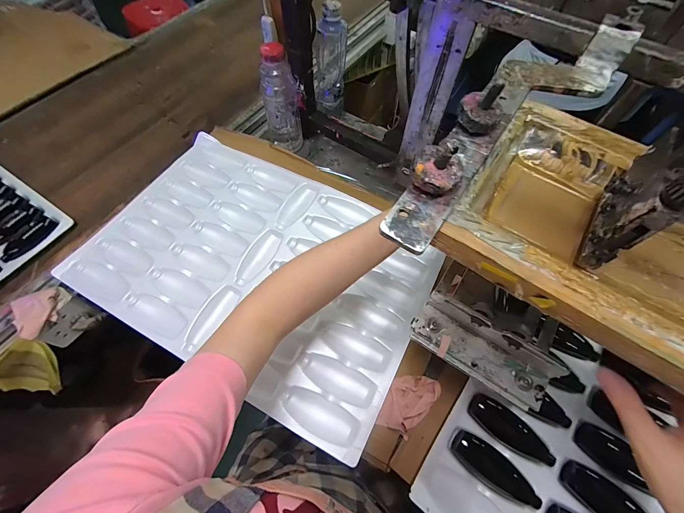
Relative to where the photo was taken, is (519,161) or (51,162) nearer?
(519,161)

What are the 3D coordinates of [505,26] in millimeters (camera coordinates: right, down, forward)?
(154, -216, 290)

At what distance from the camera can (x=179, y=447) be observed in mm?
203

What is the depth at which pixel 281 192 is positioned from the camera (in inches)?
22.77

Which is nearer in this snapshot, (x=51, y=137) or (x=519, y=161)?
(x=519, y=161)

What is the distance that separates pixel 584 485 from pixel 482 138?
1.437 ft

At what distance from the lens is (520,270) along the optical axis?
0.187 meters

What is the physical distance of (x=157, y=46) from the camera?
88.5cm

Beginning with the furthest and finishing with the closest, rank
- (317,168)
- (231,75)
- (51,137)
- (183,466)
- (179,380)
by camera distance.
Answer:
(231,75) → (51,137) → (317,168) → (179,380) → (183,466)

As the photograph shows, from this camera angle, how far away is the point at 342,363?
0.446 metres

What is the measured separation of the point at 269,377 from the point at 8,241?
57.1 cm

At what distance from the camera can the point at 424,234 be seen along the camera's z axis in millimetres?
190

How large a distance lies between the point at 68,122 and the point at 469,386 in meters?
1.022

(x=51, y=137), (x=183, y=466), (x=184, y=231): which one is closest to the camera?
(x=183, y=466)

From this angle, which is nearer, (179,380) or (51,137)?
(179,380)

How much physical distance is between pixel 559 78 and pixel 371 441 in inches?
17.87

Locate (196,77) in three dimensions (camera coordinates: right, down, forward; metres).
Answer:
(-0.401, -0.492, 0.848)

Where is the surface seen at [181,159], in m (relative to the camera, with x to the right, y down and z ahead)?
(-0.324, -0.194, 0.620)

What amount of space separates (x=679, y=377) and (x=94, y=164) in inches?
37.25

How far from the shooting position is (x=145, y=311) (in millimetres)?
480

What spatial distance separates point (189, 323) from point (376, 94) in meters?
1.163

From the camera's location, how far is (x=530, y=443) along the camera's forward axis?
1.322 feet

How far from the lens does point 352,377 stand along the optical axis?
0.438m
